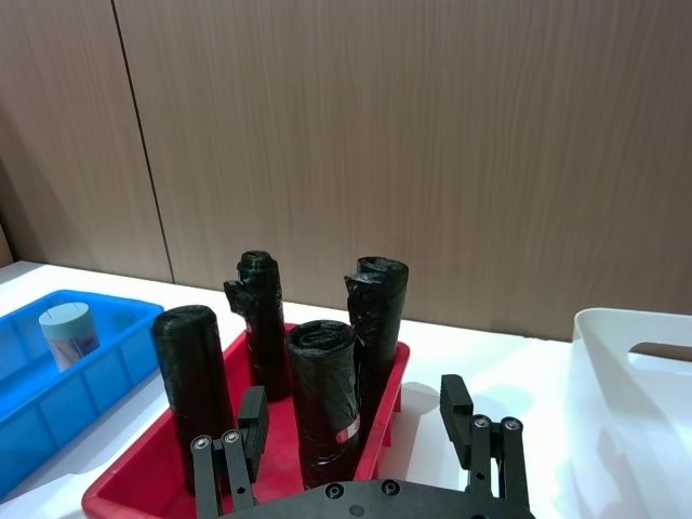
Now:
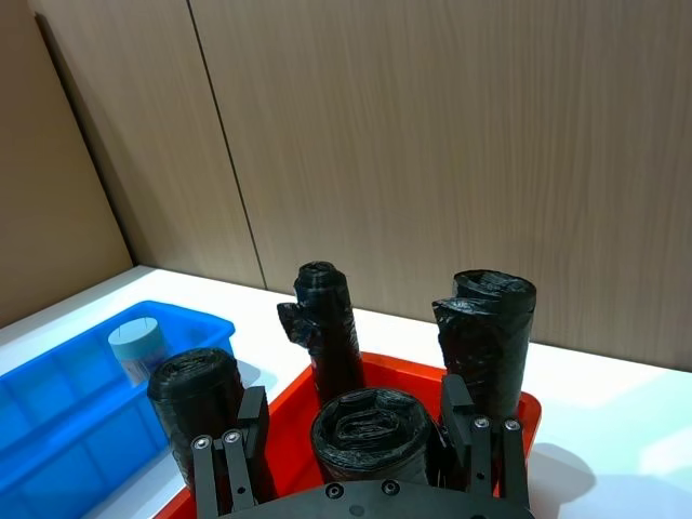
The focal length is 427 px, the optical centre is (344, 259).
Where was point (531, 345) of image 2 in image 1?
[401, 321]
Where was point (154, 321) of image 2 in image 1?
[84, 305]
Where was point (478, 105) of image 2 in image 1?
[368, 142]
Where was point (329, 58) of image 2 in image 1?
[252, 89]
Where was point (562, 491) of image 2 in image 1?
[421, 408]
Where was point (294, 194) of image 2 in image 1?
[210, 197]
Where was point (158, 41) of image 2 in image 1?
[76, 43]
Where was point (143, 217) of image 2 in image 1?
[33, 211]
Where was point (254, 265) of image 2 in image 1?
[163, 260]
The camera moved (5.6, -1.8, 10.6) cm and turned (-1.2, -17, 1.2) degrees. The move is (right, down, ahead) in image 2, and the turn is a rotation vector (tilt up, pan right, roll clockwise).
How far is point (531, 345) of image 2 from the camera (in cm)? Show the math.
In image 1: (401, 321)
Lens distortion: small
With the camera's turn undone = (401, 321) rotated by (1.2, 17, -1.2) degrees = (541, 314)
Disparity in y = 314 − 345 = -31 px
Pixels from centre = 314 − 259 = 55 px
Depth = (focal length × move down − pixels from centre × move ahead) / disparity = (427 × (-1.8) − 55 × 10.6) / (-31) = (-768.6 − 583) / (-31) = -1351.6 / (-31) = 43.6 cm
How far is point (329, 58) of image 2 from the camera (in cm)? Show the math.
In image 1: (252, 89)
Lens distortion: small
With the camera's turn undone = (252, 89) rotated by (1.2, 17, -1.2) degrees = (376, 83)
Disparity in x = 376 − 329 = 47 px
Pixels from centre = 376 − 344 = 32 px
Depth = (focal length × move right − pixels from centre × move ahead) / disparity = (427 × 5.6 − 32 × 10.6) / 47 = (2391.2 − 339.2) / 47 = 2052 / 47 = 43.7 cm
